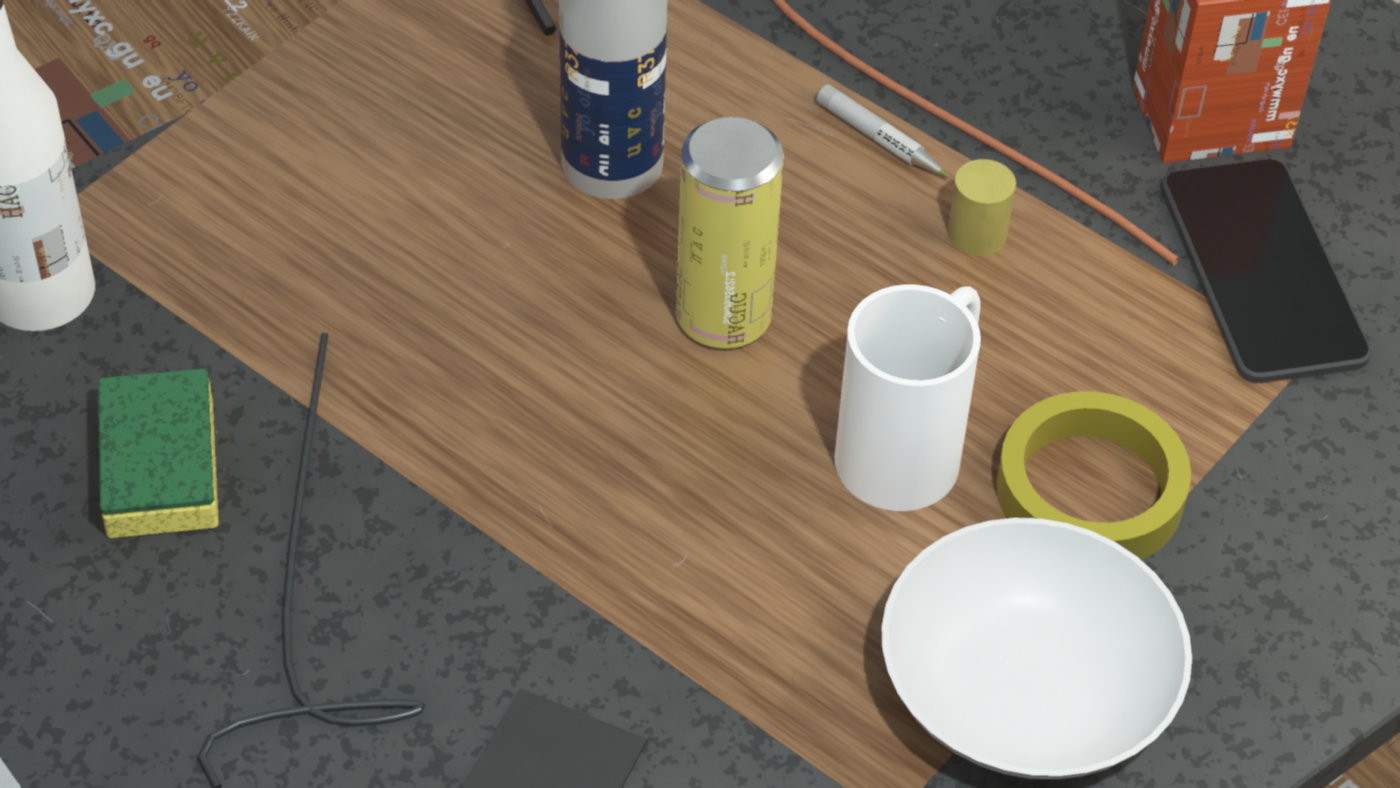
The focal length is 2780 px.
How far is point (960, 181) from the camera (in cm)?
155.2
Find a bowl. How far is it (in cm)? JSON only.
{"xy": [1036, 648], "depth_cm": 140.2}
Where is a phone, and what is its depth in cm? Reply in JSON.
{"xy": [1265, 271], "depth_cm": 156.3}
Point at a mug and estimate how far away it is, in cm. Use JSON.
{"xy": [902, 418], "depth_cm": 140.0}
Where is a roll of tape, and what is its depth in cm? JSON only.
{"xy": [1107, 425], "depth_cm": 148.5}
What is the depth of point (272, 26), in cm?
293.4
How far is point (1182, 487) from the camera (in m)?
1.444
